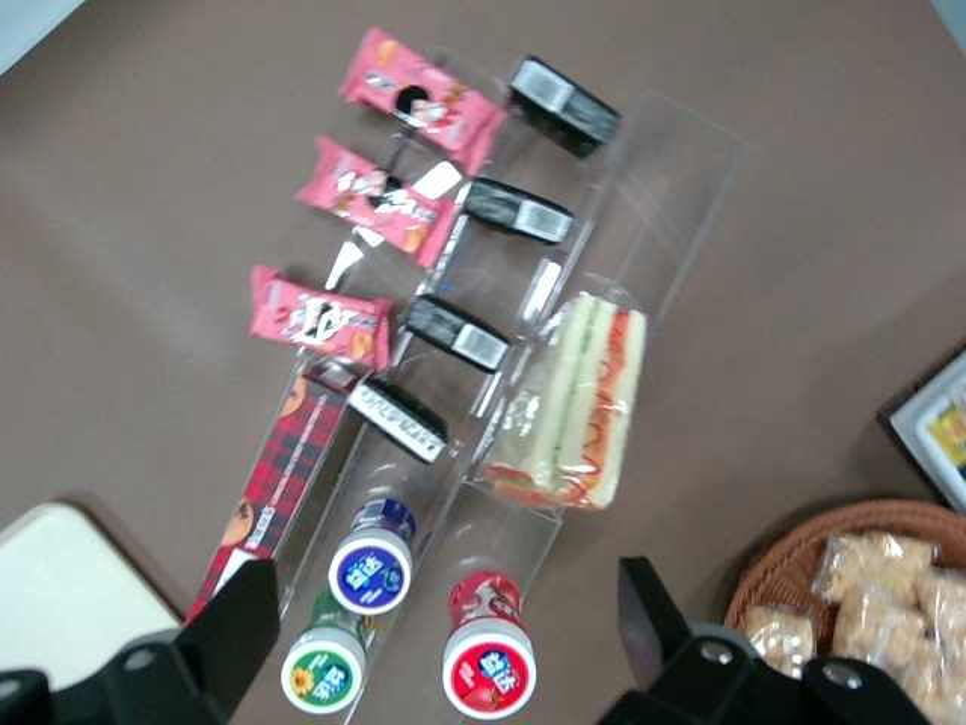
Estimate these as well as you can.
What's the image-vertical offset of the red-capped bottle seen at (492, 659) from the gripper's line in the wrist camera? Tell me briefly.
139 mm down in the tool frame.

By how much, and which way, is the red-capped bottle seen at (492, 659) off to the side of the gripper? Tell me briefly.
Best guess: 11 mm right.

How far must I push the gripper forward so the fingertips line up with the red-capped bottle seen at (492, 659)? Tell me briefly.
Looks like 162 mm.

